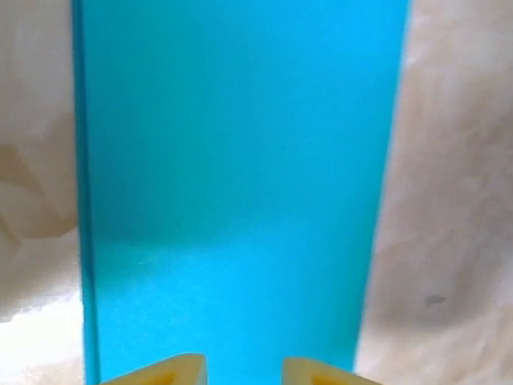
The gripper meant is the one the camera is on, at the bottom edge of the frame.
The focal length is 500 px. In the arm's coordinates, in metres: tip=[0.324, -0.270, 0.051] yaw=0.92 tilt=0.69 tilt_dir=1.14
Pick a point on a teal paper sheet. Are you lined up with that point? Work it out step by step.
Teal paper sheet: pixel (237, 65)
Where the gripper would land if it went straight down: (148, 300)
Gap right in the image: about 0.027 m
Gap up in the image: about 0.054 m
Image right, in the arm's axes = (cos(yaw), sin(yaw)) = (cos(0.92), sin(0.92)) = (0.606, 0.796)
Image up, in the arm's axes = (-sin(yaw), cos(yaw)) = (-0.796, 0.606)
Move = gap right * image right + gap up * image up = 0.027 * (0.606, 0.796) + 0.054 * (-0.796, 0.606) = (-0.027, 0.054) m
New position = tip + move = (0.324, -0.270) + (-0.027, 0.054) = (0.297, -0.216) m
Distance to move = sqrt((-0.027)^2 + 0.054^2) = 0.060 m
Lined up (within 0.02 m)? 0.060 >= 0.02, so no
